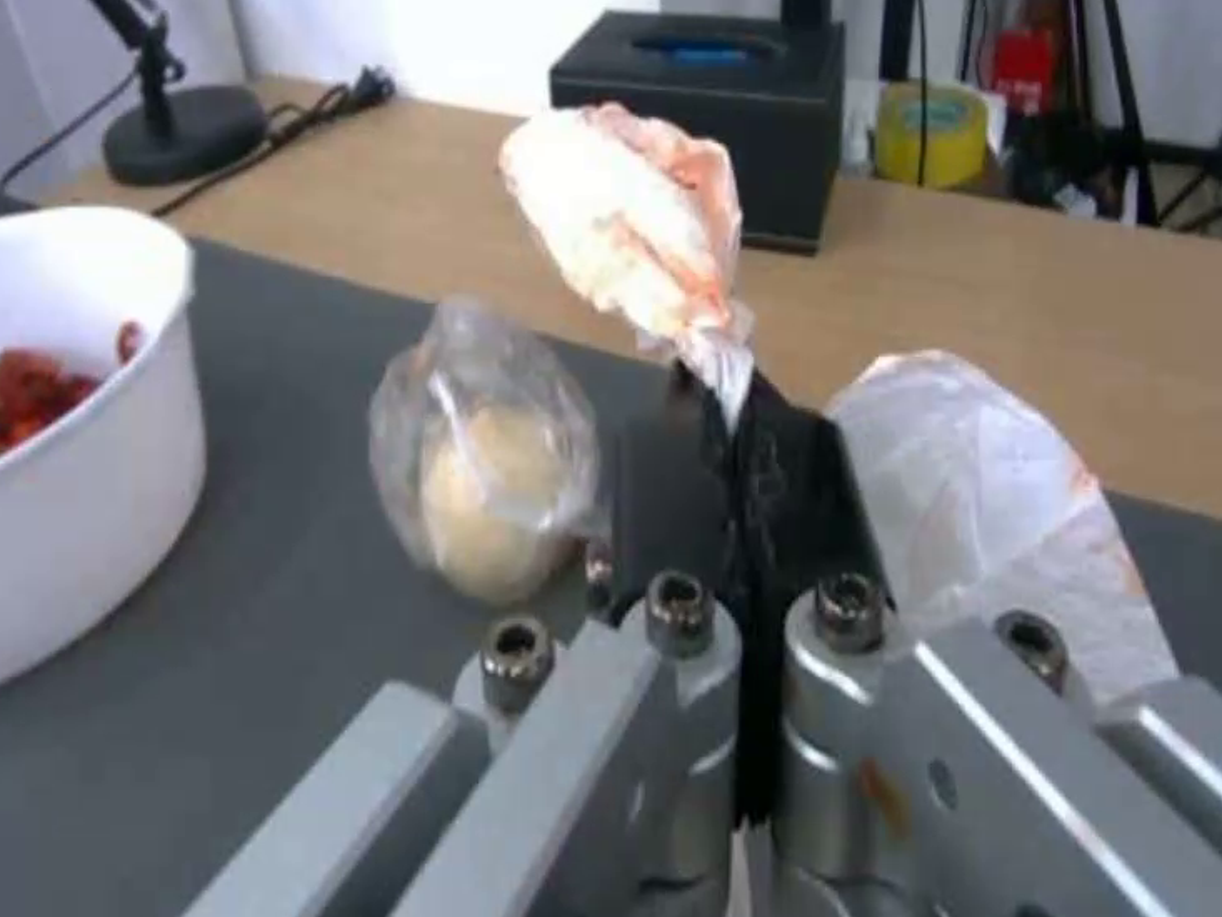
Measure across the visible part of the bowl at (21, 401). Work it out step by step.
Real span ≈ 22.5 cm
Edges: (21, 215), (21, 672)
Apparent span = 672 - 215 = 457 px
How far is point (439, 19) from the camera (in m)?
0.820
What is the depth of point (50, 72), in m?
1.084
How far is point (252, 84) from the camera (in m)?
0.938
